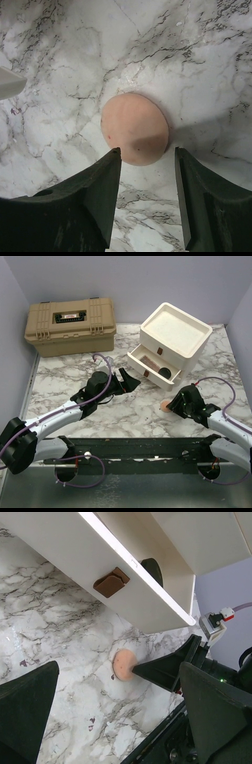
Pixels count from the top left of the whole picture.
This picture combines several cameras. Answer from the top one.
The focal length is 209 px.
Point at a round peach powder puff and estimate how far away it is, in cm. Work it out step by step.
Position in the image: (136, 128)
Edge pixels: (108, 101), (162, 155)
Size in pixels = √((162 - 108)² + (155 - 101)²) = 76 px
Actual size ≈ 5.9 cm
Depth = focal length · actual size / size in pixels = 209 · 5.9 / 76 = 16.2 cm
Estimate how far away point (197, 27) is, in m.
0.120
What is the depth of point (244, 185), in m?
0.142
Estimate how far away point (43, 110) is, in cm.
21.9
